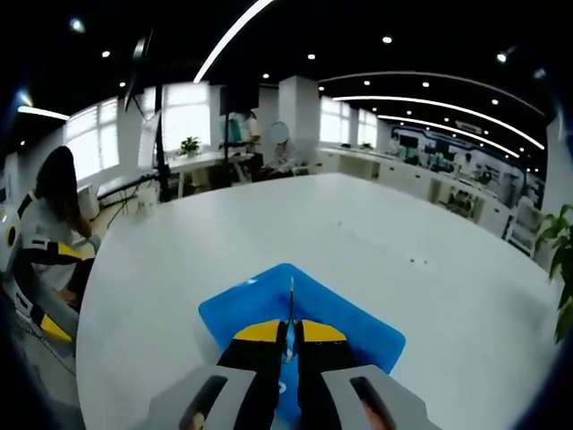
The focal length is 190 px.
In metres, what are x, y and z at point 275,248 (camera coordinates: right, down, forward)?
(-0.025, 0.036, 0.356)

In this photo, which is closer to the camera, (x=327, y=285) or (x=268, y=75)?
(x=327, y=285)

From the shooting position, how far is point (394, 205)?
607 mm

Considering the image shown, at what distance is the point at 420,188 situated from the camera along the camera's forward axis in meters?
1.937

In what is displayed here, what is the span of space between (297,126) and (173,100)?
111.90 inches

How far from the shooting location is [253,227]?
1.421 ft

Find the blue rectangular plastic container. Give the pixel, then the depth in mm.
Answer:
(359,337), 166 mm

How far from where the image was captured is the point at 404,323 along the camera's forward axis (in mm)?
195

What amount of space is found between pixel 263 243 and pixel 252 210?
18.1cm

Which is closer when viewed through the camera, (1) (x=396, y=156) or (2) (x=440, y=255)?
(2) (x=440, y=255)

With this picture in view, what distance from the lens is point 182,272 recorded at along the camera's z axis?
278 mm

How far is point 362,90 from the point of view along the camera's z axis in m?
3.855

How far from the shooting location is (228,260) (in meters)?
0.319

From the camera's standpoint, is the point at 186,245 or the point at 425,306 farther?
the point at 186,245

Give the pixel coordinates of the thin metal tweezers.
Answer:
[291, 305]

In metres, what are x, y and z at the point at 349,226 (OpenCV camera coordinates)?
(0.150, -0.008, 0.448)

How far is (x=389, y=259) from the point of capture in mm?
326

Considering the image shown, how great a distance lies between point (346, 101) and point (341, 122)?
2.879 ft

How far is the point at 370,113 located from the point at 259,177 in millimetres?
5250
